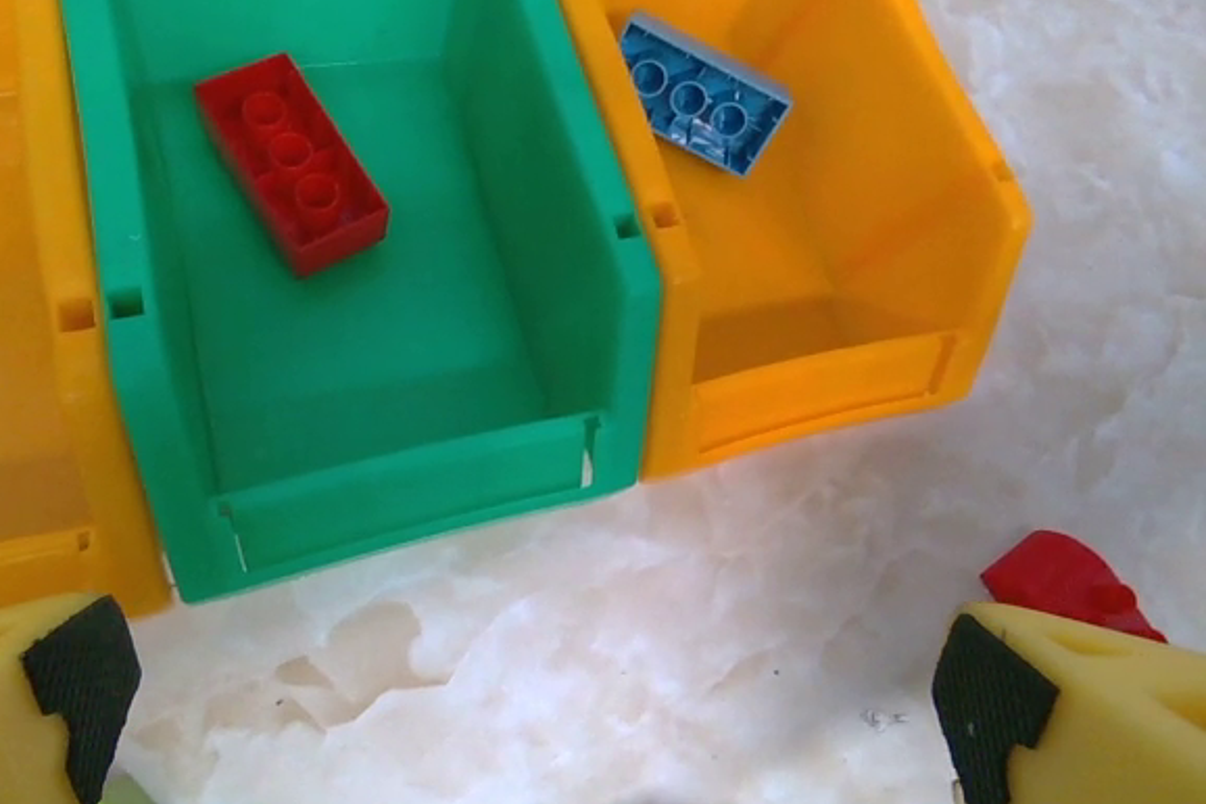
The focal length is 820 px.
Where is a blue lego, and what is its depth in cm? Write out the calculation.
Location: (712, 105)
Opposite edges: (668, 141), (715, 52)
Apparent size = sqrt((715 - 668)**2 + (141 - 52)**2) = 101 px
Real size ~ 3.4 cm
Distance from the camera = focal length * real size / apparent size = 820 * 3.4 / 101 = 27.6 cm
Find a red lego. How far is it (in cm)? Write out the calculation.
Location: (322, 209)
Opposite edges: (236, 70), (350, 254)
Apparent size = sqrt((350 - 236)**2 + (254 - 70)**2) = 216 px
Real size ~ 6.6 cm
Distance from the camera = focal length * real size / apparent size = 820 * 6.6 / 216 = 25.1 cm
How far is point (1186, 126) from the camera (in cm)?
38.5
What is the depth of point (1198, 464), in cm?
31.6
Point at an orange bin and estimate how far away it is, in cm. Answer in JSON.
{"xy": [837, 276], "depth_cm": 29.9}
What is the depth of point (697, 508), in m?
0.263
